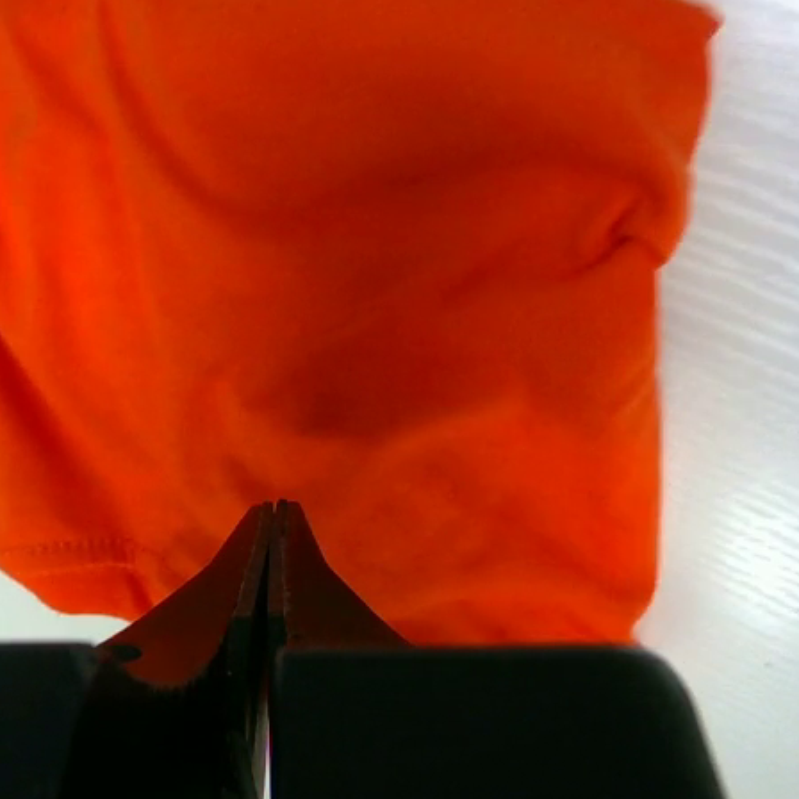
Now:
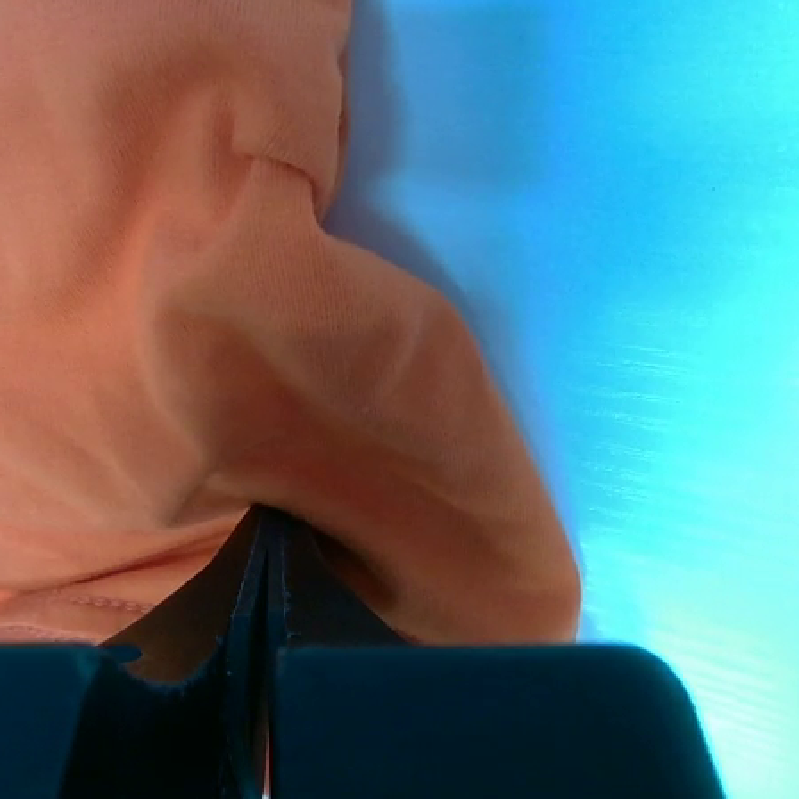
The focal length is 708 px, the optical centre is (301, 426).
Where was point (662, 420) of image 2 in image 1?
out of view
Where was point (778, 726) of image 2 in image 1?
out of view
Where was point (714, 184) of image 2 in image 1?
out of view
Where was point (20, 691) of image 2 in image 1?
on the gripper
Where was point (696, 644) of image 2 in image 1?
out of view
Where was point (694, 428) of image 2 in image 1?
out of view
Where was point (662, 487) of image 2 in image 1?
out of view
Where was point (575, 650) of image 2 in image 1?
on the gripper
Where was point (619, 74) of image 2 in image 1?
out of view
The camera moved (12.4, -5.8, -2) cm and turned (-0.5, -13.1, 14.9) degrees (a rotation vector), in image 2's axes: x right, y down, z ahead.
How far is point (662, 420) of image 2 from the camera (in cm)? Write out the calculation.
In image 1: out of view, so can't triangulate
Depth ≈ 11.2 cm
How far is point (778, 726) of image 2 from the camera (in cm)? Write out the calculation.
In image 1: out of view, so can't triangulate
Depth ≈ 13.3 cm
